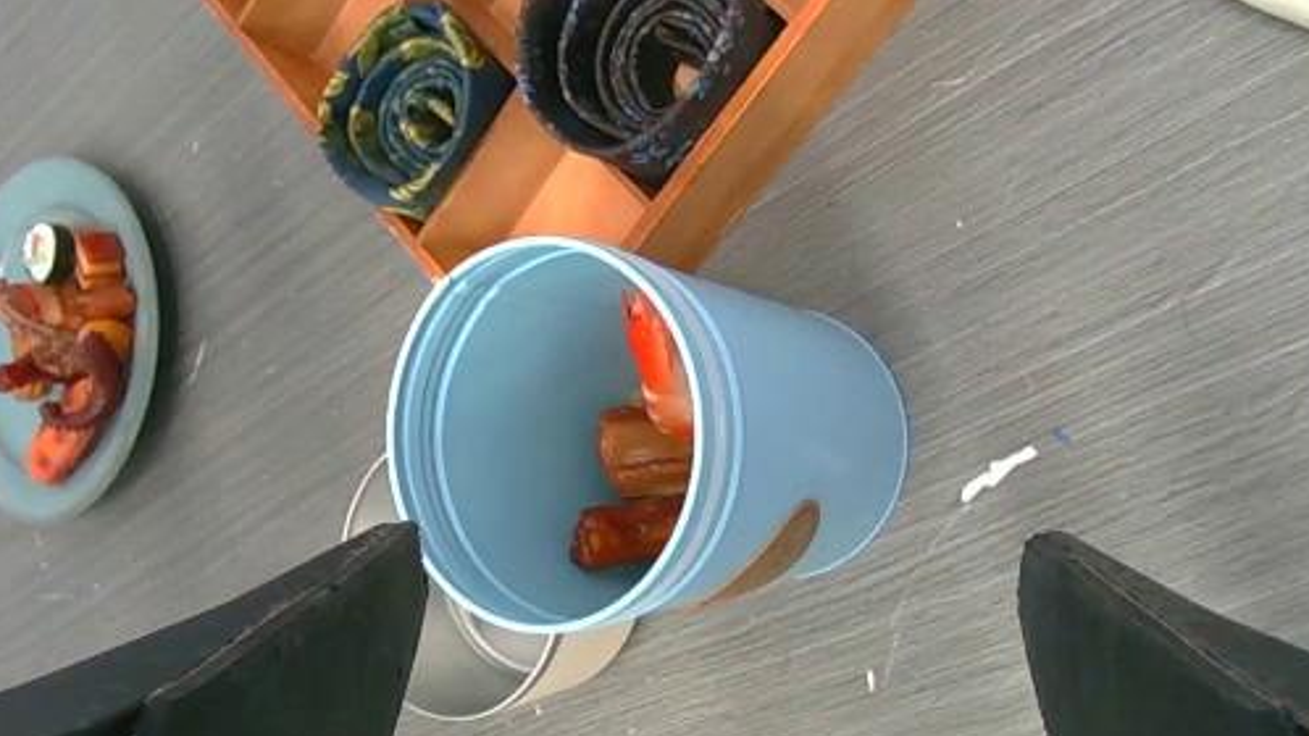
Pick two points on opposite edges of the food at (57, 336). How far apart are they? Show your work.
Actual size ≈ 14.8 cm
Edge pixels: (57, 224), (57, 482)
Apparent size = 482 − 224 = 258 px
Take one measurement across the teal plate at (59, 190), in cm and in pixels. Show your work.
Actual size ≈ 21.8 cm
Edge pixels: (51, 159), (51, 521)
Apparent size = 521 − 159 = 362 px
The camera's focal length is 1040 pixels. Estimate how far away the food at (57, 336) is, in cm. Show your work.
Depth = focal length × actual size / apparent size = 1040 × 14.8 / 258 = 59.7 cm
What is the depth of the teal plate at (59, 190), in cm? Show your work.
Depth = focal length × actual size / apparent size = 1040 × 21.8 / 362 = 62.6 cm
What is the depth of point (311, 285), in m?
0.53
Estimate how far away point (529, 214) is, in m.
0.46
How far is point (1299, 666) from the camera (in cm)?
9.2
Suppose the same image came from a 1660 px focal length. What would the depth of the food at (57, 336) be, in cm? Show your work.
Depth = focal length × actual size / apparent size = 1660 × 14.8 / 258 = 95.2 cm
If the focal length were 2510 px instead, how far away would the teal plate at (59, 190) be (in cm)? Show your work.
Depth = focal length × actual size / apparent size = 2510 × 21.8 / 362 = 151.2 cm
